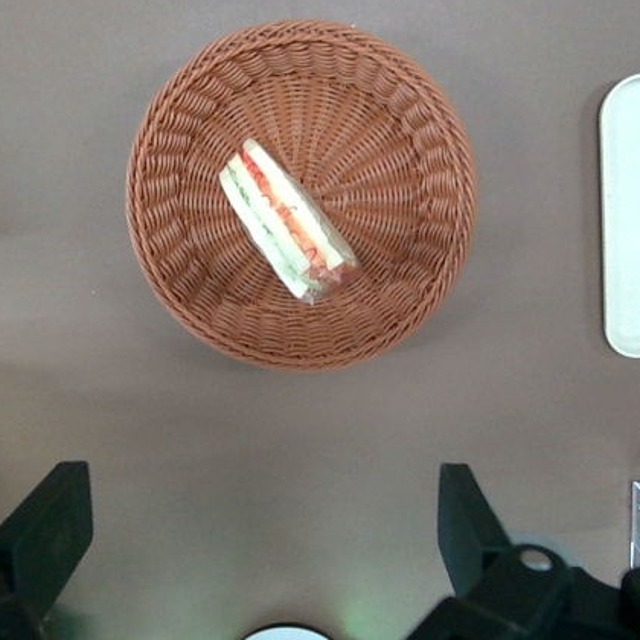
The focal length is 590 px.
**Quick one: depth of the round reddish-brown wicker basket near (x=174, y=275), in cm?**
It's about 52.4 centimeters away.

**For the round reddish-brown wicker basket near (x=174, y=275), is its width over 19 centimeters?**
yes

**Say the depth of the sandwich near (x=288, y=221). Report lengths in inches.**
It's about 18.1 inches away.

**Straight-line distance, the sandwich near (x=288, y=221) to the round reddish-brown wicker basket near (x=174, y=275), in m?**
roughly 0.129 meters

